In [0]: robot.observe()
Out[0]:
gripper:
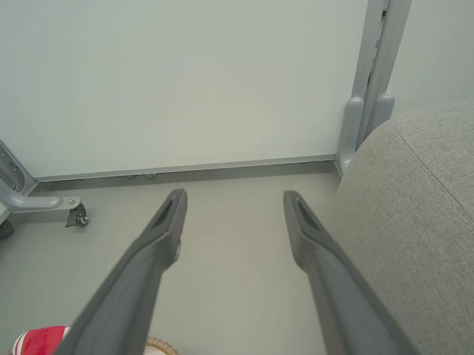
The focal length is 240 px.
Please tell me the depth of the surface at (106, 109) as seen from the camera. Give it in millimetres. 576 millimetres
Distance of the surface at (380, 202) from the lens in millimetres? 279 millimetres
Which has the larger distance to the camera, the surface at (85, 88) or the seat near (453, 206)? the surface at (85, 88)
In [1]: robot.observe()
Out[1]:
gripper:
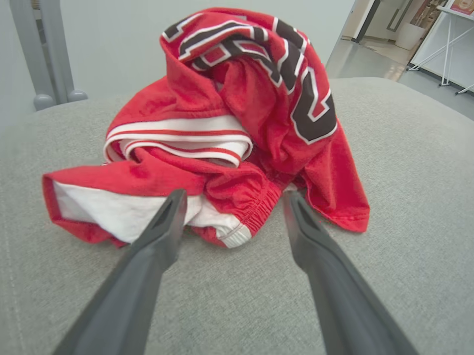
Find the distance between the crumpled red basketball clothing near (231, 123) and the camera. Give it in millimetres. 178 millimetres
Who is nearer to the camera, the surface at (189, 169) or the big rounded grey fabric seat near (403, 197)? the surface at (189, 169)
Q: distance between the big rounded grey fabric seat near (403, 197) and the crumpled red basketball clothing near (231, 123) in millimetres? 260 millimetres
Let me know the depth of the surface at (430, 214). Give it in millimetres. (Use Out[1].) 301 millimetres
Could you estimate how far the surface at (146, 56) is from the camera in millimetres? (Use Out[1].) 592 millimetres
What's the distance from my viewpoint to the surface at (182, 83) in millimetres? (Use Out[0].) 535 millimetres
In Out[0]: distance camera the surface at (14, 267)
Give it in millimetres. 587 millimetres
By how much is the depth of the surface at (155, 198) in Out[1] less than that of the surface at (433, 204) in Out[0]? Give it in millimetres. 67 millimetres
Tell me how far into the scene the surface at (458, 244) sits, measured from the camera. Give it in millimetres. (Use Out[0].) 193 millimetres
